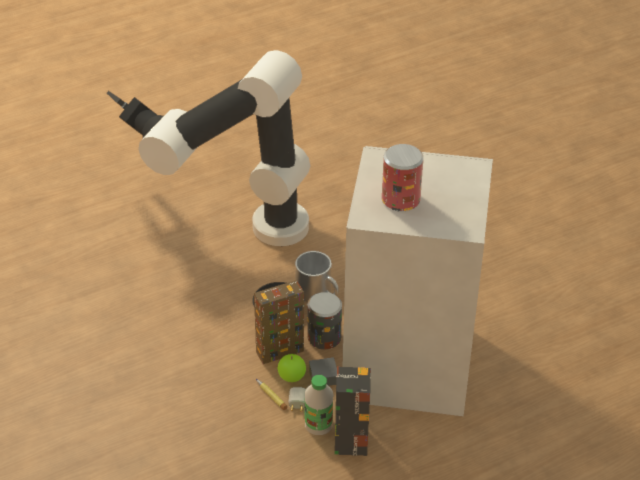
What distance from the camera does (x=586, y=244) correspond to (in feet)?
10.579

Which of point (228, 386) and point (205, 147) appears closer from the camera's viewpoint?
point (228, 386)

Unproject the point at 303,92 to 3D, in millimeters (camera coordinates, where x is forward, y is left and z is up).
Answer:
(3659, 44, 396)

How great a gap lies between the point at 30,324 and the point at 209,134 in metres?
0.580

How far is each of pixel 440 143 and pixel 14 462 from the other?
1.386 metres

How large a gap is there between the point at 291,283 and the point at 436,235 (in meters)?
0.449

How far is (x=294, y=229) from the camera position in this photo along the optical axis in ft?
10.512

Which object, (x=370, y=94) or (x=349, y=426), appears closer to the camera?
(x=349, y=426)

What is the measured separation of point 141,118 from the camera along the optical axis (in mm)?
3079

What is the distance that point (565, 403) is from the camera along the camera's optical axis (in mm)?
2862

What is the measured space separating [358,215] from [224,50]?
4.515 ft

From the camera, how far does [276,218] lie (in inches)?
125.43

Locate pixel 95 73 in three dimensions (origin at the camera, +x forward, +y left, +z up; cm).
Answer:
(371.6, 61.2, 45.4)

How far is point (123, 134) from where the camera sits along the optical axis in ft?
11.549

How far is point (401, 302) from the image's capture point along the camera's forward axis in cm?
263.8

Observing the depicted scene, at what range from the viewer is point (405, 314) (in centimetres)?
265.9

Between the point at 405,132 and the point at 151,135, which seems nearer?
the point at 151,135
